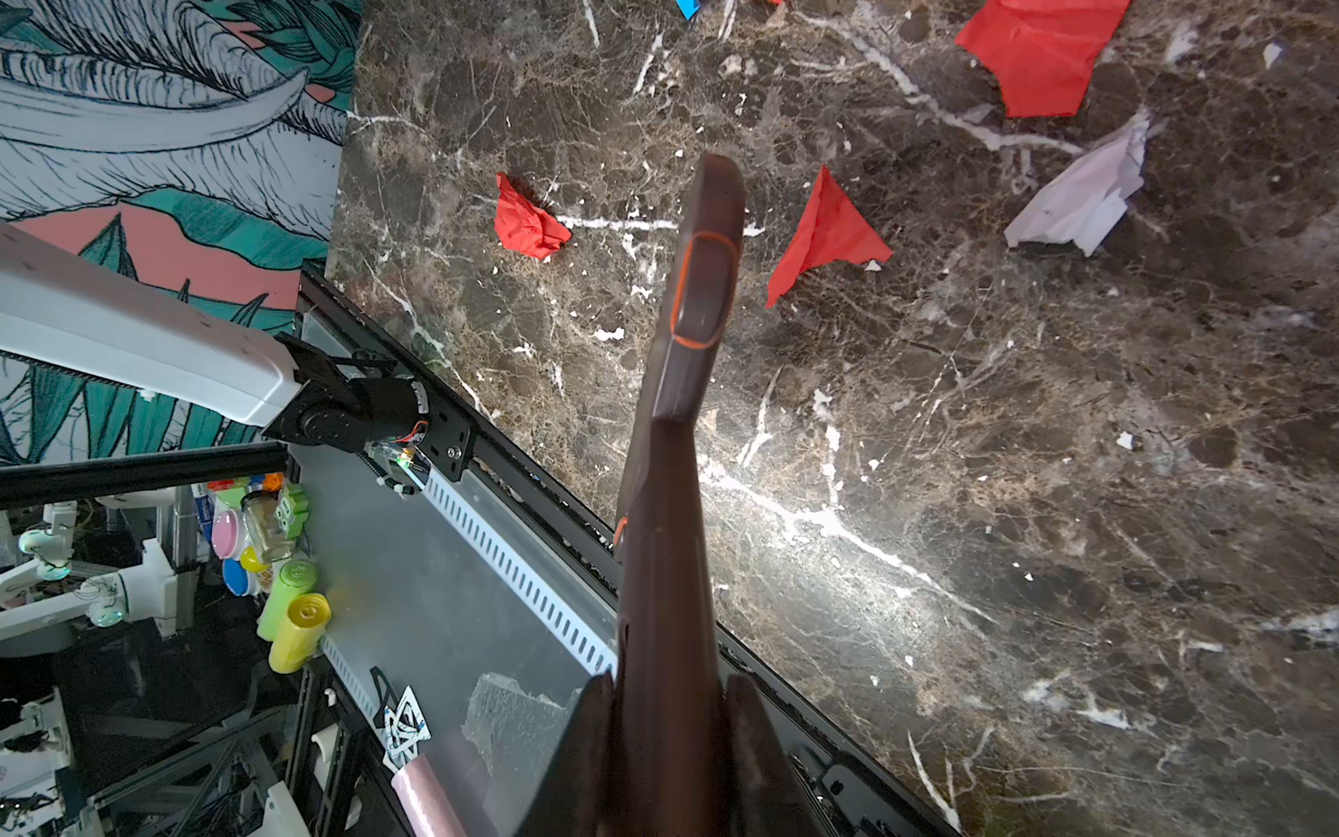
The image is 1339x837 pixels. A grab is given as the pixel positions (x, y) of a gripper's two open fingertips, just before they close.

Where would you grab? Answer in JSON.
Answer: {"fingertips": [[1031, 177], [1149, 218]]}

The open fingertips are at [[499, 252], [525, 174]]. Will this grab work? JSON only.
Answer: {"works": true}

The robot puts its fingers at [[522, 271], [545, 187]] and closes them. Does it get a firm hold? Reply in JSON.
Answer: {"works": true}

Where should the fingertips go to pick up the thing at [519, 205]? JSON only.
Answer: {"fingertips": [[511, 262], [540, 191]]}

